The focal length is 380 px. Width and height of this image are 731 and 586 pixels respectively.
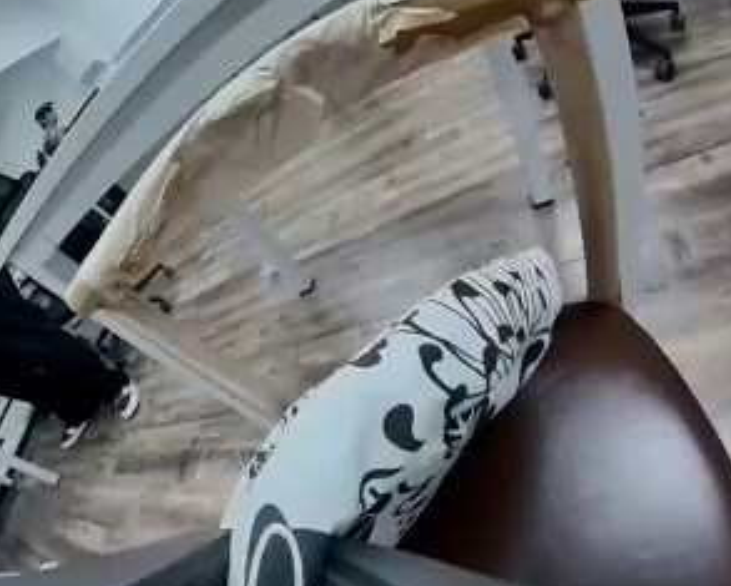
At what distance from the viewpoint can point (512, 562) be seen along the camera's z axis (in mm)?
217

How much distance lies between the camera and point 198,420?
1.130m

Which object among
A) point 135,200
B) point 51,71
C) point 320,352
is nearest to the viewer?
point 135,200

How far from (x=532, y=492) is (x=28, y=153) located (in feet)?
19.929

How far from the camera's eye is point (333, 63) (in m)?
0.218

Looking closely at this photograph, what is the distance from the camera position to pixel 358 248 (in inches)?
50.30

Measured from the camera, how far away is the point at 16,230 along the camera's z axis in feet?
1.264

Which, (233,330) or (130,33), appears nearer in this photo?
(233,330)

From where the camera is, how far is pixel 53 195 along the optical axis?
1.198 ft

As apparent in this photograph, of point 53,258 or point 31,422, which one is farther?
point 31,422

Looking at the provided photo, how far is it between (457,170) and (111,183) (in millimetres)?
1102

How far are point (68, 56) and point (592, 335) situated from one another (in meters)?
5.882

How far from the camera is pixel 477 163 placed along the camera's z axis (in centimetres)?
124.0

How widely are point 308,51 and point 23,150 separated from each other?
5893 mm

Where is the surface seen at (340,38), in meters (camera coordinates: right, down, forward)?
(-0.008, -0.149, 0.208)

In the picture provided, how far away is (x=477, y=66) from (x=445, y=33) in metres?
1.773

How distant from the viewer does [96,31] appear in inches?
136.72

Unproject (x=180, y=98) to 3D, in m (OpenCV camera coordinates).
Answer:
(-0.161, -0.189, 0.312)

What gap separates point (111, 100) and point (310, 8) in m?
0.195

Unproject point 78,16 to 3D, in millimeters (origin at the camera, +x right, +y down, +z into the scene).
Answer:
(-3126, -3542, 3259)

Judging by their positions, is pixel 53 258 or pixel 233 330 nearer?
pixel 53 258

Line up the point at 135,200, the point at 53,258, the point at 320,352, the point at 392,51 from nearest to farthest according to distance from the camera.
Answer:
the point at 392,51
the point at 135,200
the point at 53,258
the point at 320,352

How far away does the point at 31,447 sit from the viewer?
5.879 feet
